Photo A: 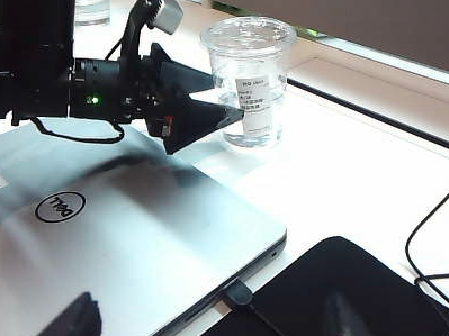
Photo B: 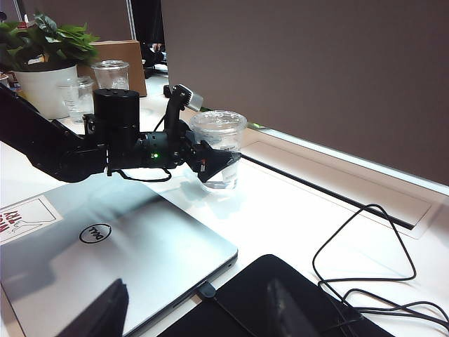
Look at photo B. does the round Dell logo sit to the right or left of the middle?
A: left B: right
A
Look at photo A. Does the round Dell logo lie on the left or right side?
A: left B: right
A
